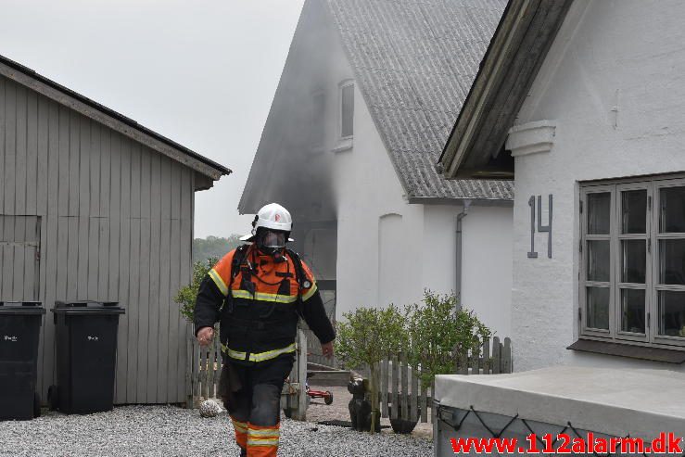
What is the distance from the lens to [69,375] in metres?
12.0

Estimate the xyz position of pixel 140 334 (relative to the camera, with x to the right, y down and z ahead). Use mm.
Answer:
(-2420, 1266, 12906)

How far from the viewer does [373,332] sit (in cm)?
1088

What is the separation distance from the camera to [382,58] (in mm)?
18781

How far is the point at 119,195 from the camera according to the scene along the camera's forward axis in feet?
41.9

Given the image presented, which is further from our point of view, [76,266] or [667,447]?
[76,266]

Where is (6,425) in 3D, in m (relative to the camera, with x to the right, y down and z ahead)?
(-3.49, 2.04, 11.17)

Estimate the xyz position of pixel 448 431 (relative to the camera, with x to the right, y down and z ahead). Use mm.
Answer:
(674, 1295, 6875)

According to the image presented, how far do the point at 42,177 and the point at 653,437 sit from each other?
8909 millimetres

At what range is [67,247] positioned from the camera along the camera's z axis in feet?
41.3

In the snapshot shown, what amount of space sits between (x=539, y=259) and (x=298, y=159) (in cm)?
1209

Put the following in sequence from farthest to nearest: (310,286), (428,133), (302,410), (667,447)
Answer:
(428,133)
(302,410)
(310,286)
(667,447)

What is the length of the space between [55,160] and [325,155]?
26.7ft

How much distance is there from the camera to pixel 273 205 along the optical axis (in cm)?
783

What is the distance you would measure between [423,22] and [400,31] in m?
0.91

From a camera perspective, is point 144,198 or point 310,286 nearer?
point 310,286

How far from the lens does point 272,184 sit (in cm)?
2208

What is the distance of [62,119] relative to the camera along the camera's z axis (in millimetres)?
12633

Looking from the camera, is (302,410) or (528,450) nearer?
(528,450)

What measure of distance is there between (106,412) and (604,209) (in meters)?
6.30

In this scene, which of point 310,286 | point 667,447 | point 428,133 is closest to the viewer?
point 667,447

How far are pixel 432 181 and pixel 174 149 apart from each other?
5.29m

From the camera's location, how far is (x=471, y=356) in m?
10.8
